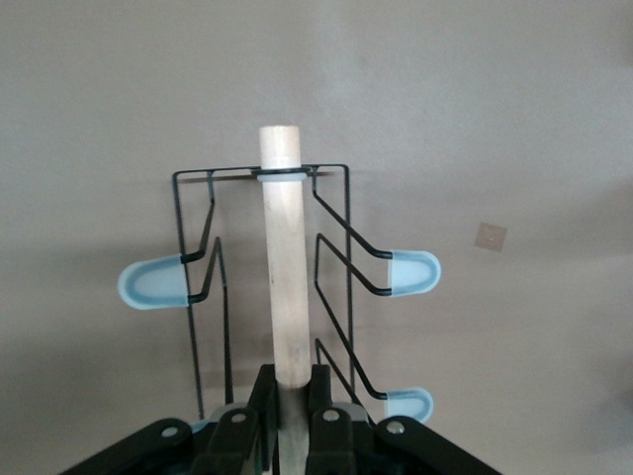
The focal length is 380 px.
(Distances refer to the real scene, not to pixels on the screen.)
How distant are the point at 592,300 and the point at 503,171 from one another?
17.2cm

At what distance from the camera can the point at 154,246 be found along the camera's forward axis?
1.072 feet

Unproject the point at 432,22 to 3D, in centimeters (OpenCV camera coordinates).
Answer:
(9.8, -19.1, 33.1)

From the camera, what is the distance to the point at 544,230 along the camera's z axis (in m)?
0.376

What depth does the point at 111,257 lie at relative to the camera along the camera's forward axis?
1.059 ft

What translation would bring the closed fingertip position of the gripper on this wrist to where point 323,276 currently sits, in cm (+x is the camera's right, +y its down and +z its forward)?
(1.4, -3.1, 18.6)

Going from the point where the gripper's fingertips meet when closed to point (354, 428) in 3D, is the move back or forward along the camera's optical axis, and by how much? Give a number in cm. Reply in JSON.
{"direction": "back", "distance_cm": 4.7}

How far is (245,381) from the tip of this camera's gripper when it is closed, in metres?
0.210

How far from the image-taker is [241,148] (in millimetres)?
325

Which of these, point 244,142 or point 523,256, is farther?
point 523,256

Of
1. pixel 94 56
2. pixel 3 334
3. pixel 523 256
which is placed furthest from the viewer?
pixel 523 256

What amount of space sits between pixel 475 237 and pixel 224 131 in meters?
0.250

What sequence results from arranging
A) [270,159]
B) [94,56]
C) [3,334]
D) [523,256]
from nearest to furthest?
[270,159], [94,56], [3,334], [523,256]

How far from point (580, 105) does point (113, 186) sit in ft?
1.408

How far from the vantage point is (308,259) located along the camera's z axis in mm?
347

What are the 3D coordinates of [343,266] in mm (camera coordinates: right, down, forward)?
(22, 23, 351)

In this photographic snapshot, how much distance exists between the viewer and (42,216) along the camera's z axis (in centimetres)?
31.0

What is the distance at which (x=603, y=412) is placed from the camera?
42.0 cm

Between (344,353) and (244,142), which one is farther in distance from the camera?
(344,353)

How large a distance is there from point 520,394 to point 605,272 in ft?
0.506

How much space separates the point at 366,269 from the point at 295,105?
15.8 cm

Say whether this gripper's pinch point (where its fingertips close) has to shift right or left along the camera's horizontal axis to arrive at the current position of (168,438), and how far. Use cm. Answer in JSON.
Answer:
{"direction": "left", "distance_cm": 3.2}

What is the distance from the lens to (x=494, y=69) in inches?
13.56

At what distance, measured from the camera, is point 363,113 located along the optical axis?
1.098 ft

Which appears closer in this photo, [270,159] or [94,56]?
[270,159]

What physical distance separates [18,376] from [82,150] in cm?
20.2

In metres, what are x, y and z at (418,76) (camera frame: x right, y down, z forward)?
(0.087, -0.145, 0.336)
